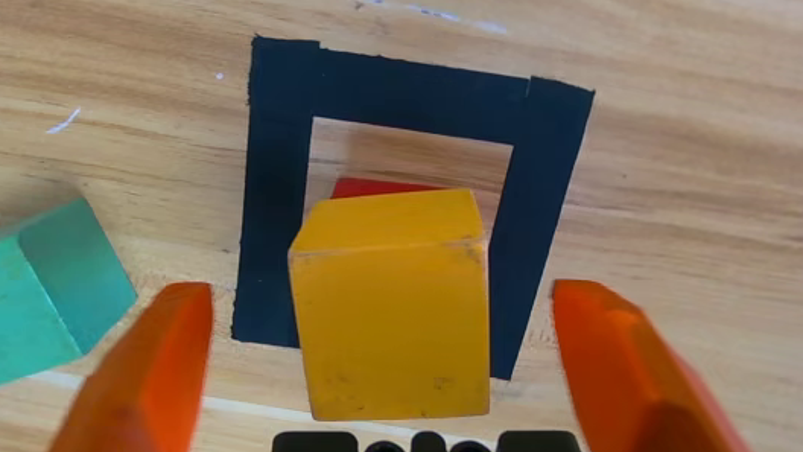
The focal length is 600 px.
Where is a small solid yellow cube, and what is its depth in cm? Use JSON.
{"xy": [385, 267], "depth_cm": 11.6}
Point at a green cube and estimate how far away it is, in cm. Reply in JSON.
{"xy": [23, 300], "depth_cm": 16.7}
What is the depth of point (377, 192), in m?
0.187
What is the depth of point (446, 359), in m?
0.123
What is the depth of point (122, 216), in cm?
20.0
